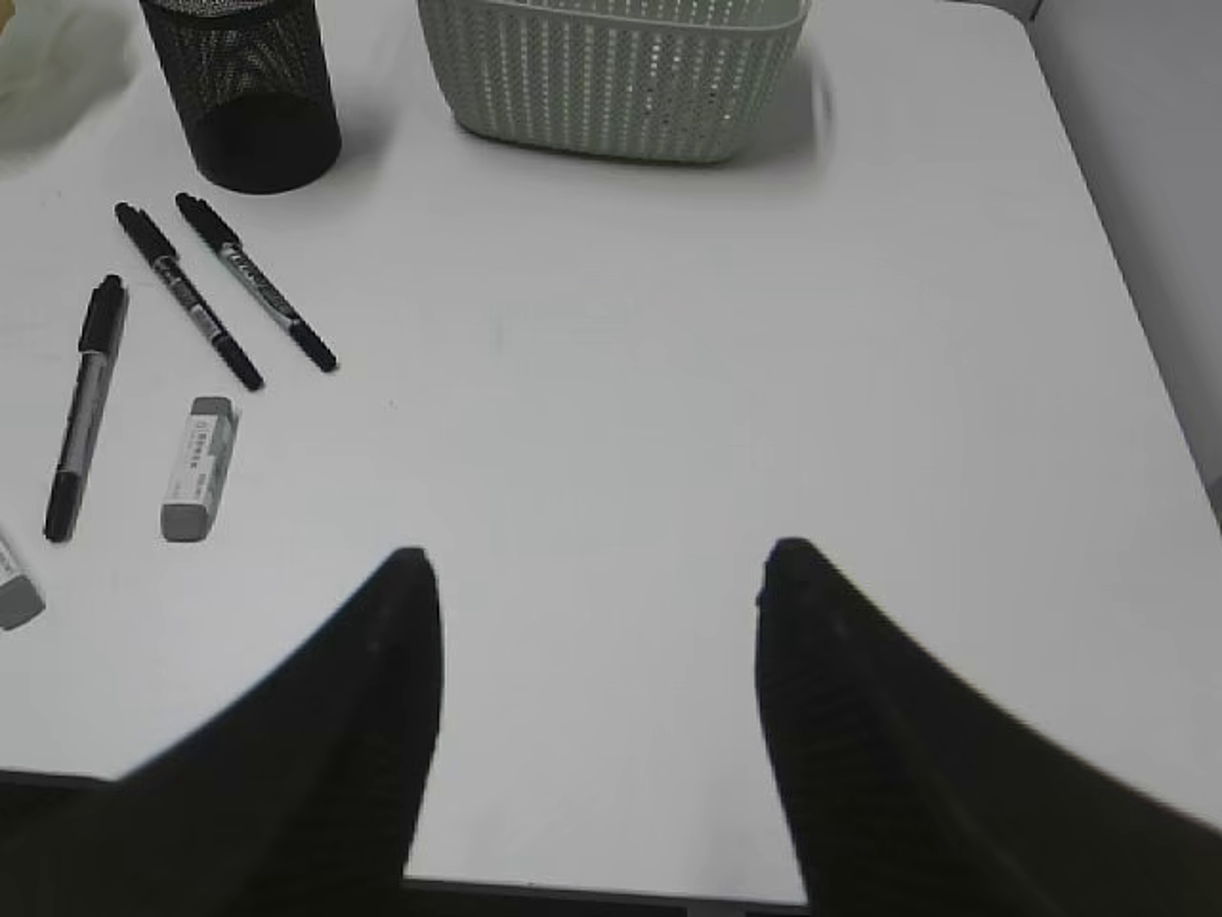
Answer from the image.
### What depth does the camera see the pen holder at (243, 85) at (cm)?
43.5 cm

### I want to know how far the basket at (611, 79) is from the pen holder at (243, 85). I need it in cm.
17.3 cm

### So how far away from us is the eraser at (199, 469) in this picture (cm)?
36.6 cm

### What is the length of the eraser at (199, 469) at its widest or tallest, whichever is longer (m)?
0.061 m

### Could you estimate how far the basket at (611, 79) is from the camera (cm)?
46.3 cm

